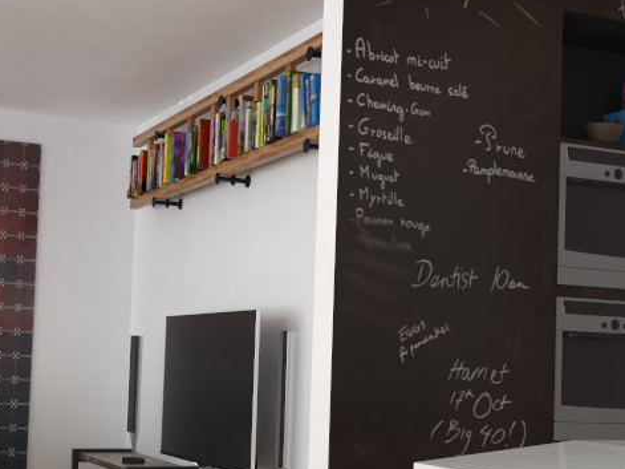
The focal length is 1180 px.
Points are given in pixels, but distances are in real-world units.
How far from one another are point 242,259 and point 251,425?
103 cm

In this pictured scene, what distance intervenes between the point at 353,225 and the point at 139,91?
3.24 metres

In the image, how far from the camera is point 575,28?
4.12m

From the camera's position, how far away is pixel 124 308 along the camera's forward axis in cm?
730

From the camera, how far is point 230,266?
19.0ft

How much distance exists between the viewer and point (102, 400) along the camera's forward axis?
23.6 ft

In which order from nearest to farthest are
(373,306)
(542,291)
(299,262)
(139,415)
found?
(373,306) → (542,291) → (299,262) → (139,415)

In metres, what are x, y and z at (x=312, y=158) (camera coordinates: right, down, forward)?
(0.00, -0.32, 5.01)

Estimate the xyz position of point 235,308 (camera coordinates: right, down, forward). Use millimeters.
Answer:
(-373, 361, 5687)

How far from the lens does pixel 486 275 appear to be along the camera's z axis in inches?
146

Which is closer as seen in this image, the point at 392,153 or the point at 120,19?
the point at 392,153

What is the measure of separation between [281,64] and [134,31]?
0.77 m

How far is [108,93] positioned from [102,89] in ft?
0.31

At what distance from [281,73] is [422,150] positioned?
1.86 m

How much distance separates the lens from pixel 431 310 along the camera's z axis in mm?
3609

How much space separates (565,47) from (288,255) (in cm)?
153

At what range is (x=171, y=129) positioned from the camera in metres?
6.40

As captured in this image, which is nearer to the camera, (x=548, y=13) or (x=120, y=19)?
(x=548, y=13)

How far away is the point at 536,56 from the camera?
152 inches

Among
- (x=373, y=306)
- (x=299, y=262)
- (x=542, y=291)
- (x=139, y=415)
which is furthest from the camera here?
(x=139, y=415)

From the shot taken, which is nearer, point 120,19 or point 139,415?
point 120,19

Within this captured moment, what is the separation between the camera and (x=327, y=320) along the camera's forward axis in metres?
3.51

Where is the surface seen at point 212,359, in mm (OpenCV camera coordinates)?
(-456, 572, 5368)
